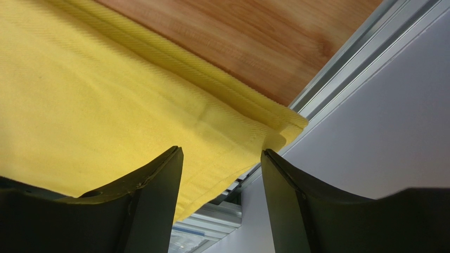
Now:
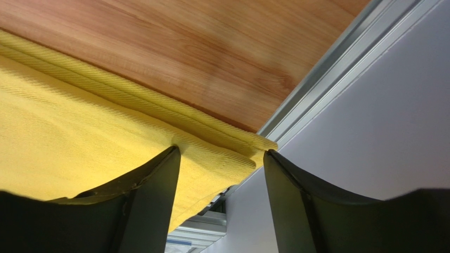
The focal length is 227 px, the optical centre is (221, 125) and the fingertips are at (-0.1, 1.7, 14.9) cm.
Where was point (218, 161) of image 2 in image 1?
[249, 133]
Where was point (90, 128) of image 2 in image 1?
[126, 91]
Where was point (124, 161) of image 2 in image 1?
[153, 132]
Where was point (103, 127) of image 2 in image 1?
[138, 90]
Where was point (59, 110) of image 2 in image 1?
[100, 68]
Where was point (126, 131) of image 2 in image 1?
[160, 96]
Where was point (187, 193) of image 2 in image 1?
[211, 170]
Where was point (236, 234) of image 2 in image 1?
[250, 227]
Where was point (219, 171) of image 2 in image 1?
[249, 144]
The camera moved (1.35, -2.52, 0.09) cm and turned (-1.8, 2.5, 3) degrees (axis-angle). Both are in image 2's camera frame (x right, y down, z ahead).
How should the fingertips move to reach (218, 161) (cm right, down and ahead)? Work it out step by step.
Match in image 1: (249, 133)
Lens distortion: small
Without the rotation = (249, 133) rotated by (1.8, -2.5, -3) degrees = (239, 125)
Shift in y = 125 - 161 = -36 px
Pixels from centre = 125 - 125 = 0 px
Depth = (focal length · move down - pixels from centre · move ahead) / shift = (227 · (-2.52) - 0 · 0.09) / (-36) = (-572.04 - 0) / (-36) = -572.04 / (-36) = 15.9 cm
Right of the camera = (x - centre x) · depth / focal length = (218 - 221) · 15.9 / 227 = -0.2 cm
Down from the camera = (y - centre y) · depth / focal length = (161 - 125) · 15.9 / 227 = 2.5 cm
Offset = (right, down, depth) - fingertips = (-0.2, 2.5, 15.9) - (-0.1, 1.7, 14.9) = (-0.1, 0.8, 1.0) cm
Would the fingertips close on that exact spot? maybe
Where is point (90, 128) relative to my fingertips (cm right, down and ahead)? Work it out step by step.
Match in image 1: (126, 91)
Lens distortion: small
Without the rotation = (126, 91) rotated by (1.8, -2.5, -3) degrees = (112, 88)
Shift in y = 88 - 128 = -40 px
Pixels from centre = 88 - 125 = -37 px
Depth = (focal length · move down - pixels from centre · move ahead) / shift = (227 · (-2.52) - (-37) · 0.09) / (-40) = (-572.04 - (-3.33)) / (-40) = -568.71 / (-40) = 14.2 cm
Right of the camera = (x - centre x) · depth / focal length = (90 - 221) · 14.2 / 227 = -8.2 cm
Down from the camera = (y - centre y) · depth / focal length = (128 - 125) · 14.2 / 227 = 0.2 cm
Offset = (right, down, depth) - fingertips = (-8.2, 0.2, 14.2) - (-0.1, 1.7, 14.9) = (-8.1, -1.5, -0.7) cm
Would the fingertips close on that exact spot? no
